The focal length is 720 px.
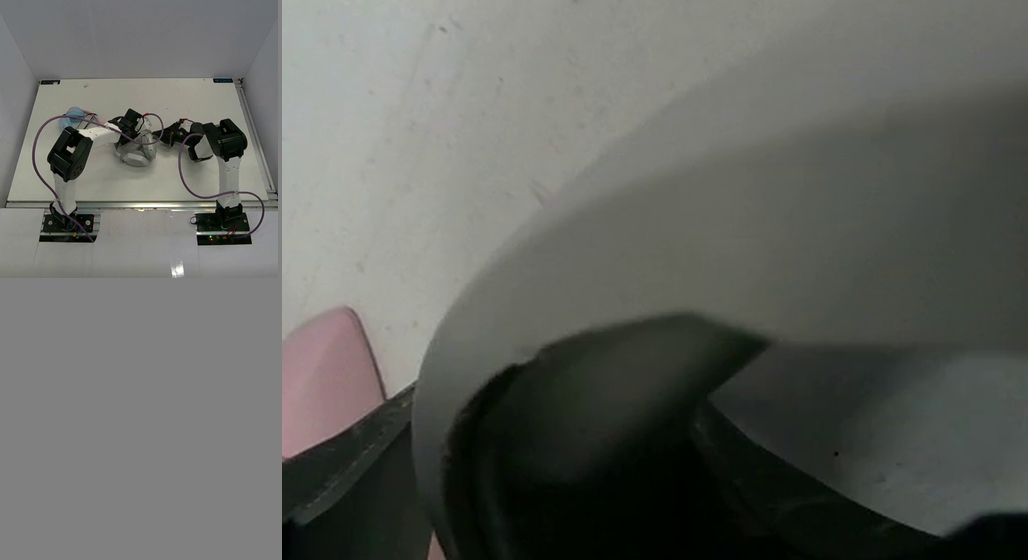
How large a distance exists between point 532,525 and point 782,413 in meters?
0.072

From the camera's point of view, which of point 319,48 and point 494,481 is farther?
point 319,48

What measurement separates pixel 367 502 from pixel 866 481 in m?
0.093

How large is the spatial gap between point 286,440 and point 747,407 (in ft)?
0.448

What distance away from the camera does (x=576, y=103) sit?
0.442 feet

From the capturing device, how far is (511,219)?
0.506 ft

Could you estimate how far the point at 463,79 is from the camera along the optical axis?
145 millimetres

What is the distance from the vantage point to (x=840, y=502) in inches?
3.39

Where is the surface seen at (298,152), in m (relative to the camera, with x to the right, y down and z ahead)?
(-0.093, -0.033, 0.179)

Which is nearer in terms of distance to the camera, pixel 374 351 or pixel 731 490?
pixel 731 490

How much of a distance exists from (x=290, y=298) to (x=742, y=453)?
0.543 feet

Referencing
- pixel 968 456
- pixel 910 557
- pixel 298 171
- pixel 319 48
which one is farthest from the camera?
pixel 298 171

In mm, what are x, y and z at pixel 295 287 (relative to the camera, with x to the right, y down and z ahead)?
(-108, 2, 205)

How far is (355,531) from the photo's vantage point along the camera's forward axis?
8.6 cm

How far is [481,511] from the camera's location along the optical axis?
8.0cm

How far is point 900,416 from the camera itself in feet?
0.426

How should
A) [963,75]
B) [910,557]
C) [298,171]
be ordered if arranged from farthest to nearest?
[298,171], [963,75], [910,557]

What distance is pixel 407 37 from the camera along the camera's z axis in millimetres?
147

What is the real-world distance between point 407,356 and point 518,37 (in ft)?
0.322

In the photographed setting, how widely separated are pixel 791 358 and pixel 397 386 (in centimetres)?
12.0

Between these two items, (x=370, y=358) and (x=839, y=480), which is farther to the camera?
(x=370, y=358)

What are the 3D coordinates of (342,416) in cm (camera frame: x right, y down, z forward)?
(-9.1, 4.0, 19.9)

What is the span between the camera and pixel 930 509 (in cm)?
13.5
